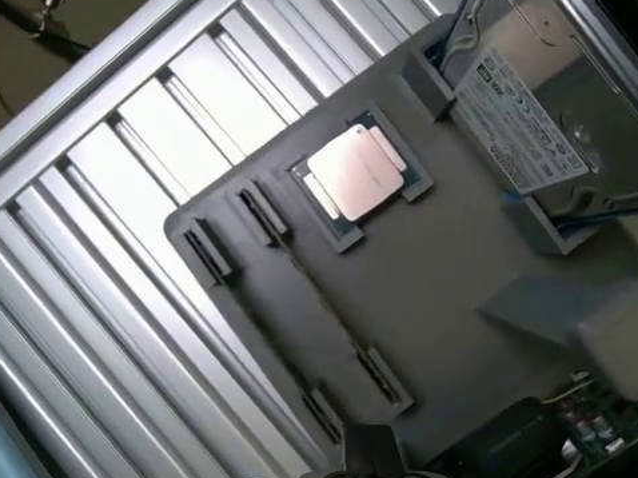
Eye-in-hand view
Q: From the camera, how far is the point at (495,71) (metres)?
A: 0.208 m.
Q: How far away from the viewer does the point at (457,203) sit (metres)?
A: 0.292 m.
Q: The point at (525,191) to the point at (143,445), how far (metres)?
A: 0.254 m.
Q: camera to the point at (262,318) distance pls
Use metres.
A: 0.296 m.
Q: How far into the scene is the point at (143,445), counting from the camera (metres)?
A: 0.304 m.
